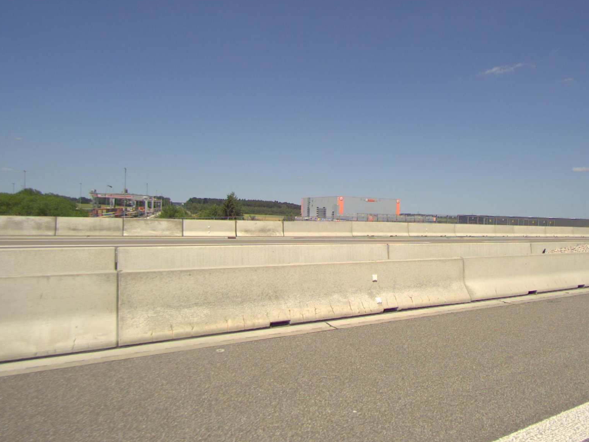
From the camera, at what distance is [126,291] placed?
455 cm

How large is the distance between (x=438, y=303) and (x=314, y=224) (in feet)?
74.1

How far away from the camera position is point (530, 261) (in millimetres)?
8244

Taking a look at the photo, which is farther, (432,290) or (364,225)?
(364,225)

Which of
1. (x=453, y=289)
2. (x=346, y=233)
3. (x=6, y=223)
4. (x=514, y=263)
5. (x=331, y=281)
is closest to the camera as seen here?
(x=331, y=281)

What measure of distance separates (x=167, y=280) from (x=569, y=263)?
9439 mm

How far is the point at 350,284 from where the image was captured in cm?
600

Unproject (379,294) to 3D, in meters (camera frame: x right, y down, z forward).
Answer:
(1.42, 1.17, 6.18)

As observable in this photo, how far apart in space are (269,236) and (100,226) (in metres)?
10.3

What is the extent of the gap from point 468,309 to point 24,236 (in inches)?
874

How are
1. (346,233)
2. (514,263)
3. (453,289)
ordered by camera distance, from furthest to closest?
(346,233) > (514,263) > (453,289)

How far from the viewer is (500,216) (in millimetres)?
51568

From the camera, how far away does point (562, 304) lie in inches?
265

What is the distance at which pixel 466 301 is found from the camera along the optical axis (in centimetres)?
700

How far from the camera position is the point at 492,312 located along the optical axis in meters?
6.06

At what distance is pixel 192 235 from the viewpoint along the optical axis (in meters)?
25.2

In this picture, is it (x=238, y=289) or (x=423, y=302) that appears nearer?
(x=238, y=289)

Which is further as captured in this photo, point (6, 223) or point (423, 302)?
point (6, 223)

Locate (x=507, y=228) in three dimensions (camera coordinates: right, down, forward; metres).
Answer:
(23.06, 0.83, 39.52)

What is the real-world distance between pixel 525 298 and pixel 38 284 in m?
8.01

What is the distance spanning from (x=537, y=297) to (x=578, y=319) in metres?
1.81

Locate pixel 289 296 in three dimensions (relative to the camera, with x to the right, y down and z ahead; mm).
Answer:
(-60, 1064, 5526)

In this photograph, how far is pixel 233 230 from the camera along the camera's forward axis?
1045 inches
